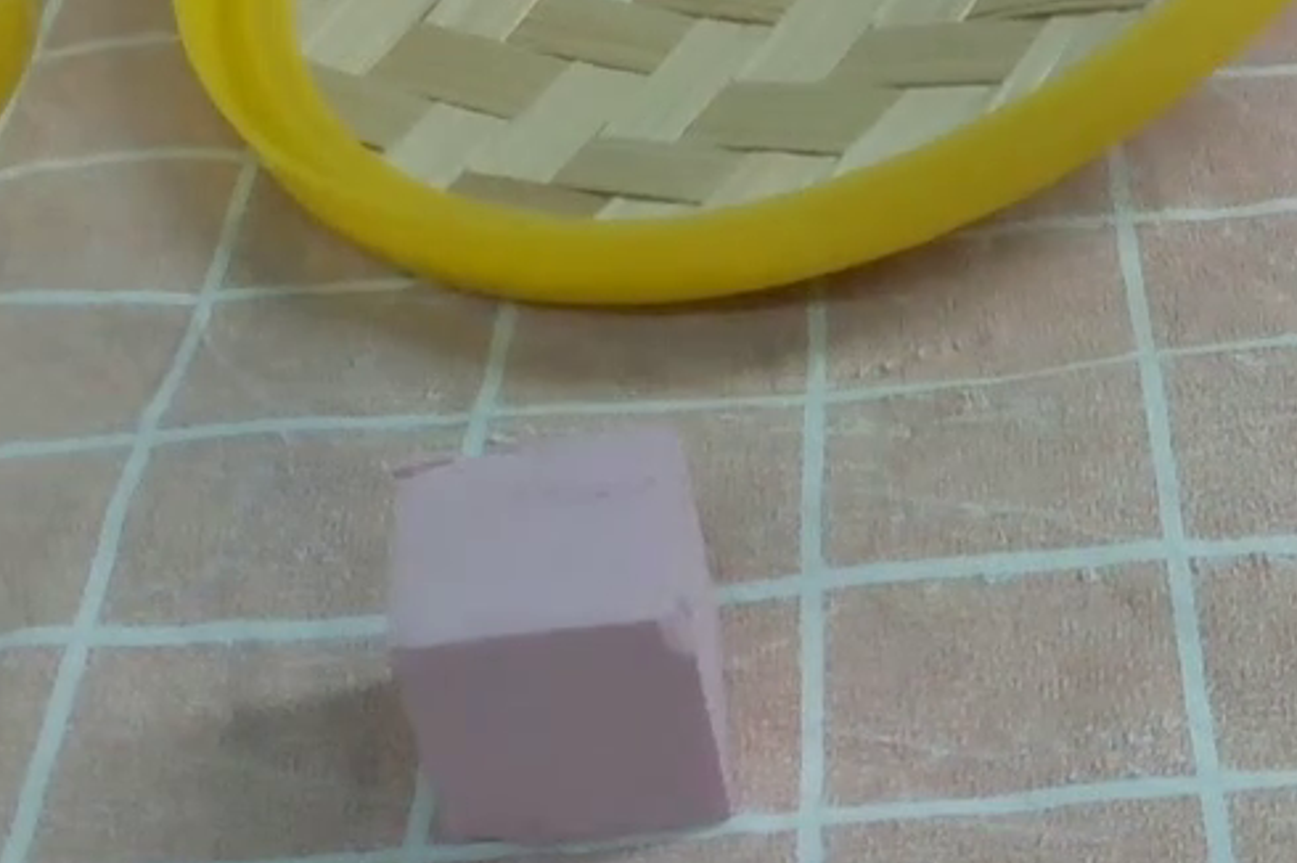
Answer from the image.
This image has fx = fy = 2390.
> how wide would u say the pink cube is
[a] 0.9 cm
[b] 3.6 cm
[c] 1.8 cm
b
